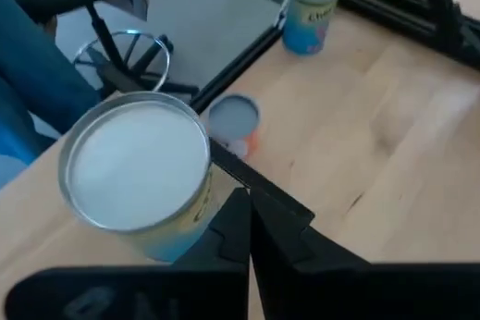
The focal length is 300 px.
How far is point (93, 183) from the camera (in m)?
0.126
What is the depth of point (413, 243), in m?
0.335
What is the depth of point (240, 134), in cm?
35.0
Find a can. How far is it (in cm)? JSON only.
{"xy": [318, 3], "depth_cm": 38.7}
